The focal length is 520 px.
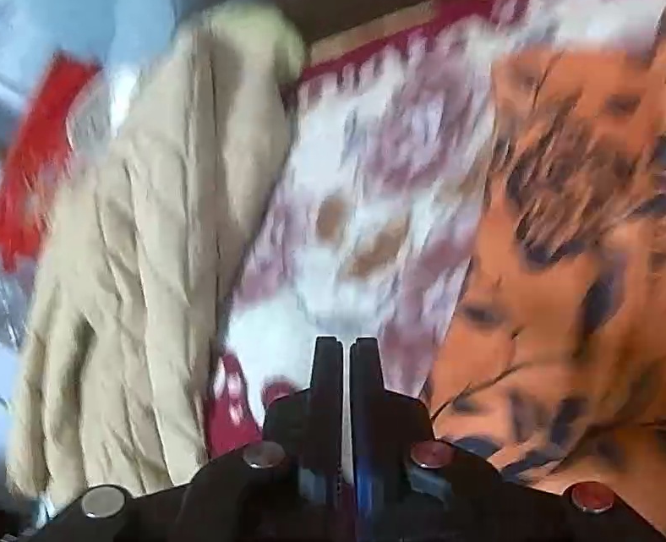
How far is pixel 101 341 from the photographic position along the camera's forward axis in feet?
1.552

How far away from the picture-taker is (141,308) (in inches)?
17.94

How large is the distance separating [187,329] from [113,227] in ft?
0.394

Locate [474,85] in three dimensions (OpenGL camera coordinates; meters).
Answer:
(0.110, 0.141, -0.373)

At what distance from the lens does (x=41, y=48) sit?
35.27 inches

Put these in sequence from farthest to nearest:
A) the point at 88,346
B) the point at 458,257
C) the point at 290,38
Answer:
1. the point at 290,38
2. the point at 88,346
3. the point at 458,257

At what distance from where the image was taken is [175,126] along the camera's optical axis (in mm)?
484

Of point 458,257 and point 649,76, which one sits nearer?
point 649,76

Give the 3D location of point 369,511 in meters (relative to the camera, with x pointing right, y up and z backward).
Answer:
(0.005, -0.036, -0.072)

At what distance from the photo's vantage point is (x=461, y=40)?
1.346 feet

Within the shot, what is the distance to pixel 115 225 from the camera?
461 mm

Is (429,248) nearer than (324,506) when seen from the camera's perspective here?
No

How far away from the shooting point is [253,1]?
0.662 metres

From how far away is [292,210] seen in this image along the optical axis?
19.67 inches

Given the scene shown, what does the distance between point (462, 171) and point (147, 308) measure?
0.974 ft

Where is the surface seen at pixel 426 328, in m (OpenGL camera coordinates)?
(0.059, -0.037, -0.324)

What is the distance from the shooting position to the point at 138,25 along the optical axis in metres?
1.000

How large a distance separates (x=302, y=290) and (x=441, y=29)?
0.270 meters

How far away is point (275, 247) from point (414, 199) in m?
0.166

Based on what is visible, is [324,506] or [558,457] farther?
[558,457]

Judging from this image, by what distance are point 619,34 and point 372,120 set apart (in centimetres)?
24.4

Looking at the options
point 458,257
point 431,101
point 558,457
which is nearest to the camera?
point 558,457

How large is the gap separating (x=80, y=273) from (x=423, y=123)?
352 millimetres
